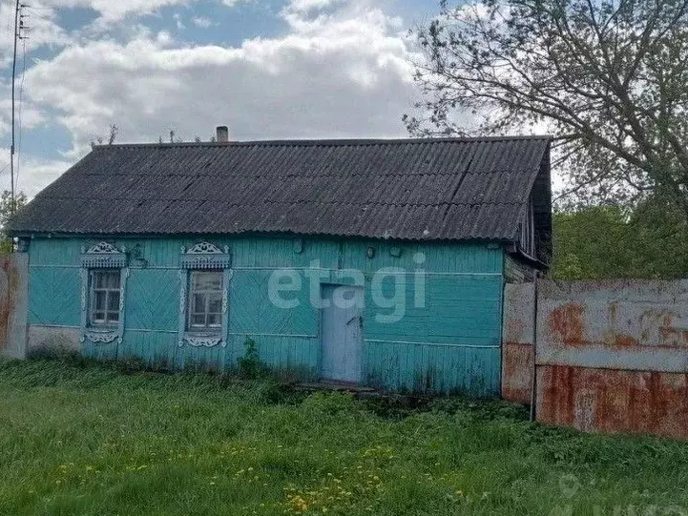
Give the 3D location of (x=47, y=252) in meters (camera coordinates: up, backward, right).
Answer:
(0.10, -14.97, -5.54)

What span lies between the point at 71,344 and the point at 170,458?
7.50m

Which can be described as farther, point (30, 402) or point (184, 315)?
point (184, 315)

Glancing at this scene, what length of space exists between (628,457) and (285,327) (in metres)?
6.11

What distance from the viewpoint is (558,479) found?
7783 millimetres

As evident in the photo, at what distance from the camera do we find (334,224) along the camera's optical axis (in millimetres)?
13037

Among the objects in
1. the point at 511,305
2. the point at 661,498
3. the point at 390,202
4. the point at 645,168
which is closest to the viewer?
the point at 661,498

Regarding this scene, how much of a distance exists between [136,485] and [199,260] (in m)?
7.30

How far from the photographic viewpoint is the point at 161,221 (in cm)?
1420

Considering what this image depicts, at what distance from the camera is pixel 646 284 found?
9826 millimetres

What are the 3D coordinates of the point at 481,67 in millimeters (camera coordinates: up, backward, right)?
(4169, -17574, 3005)

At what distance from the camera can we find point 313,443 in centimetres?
889

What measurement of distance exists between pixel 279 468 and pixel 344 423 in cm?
283

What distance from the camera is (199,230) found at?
1370 centimetres

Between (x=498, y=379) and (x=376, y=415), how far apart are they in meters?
1.93

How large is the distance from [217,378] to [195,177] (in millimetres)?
4330

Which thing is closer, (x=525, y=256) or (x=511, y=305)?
(x=511, y=305)

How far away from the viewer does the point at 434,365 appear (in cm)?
1220

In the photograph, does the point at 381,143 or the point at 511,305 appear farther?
the point at 381,143

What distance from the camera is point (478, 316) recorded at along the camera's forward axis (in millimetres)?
11985

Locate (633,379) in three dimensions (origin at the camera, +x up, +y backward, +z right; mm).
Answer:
(-1489, -9756, 3551)

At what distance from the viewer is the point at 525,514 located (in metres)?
6.47

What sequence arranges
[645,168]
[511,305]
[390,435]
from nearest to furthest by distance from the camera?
[390,435] → [511,305] → [645,168]
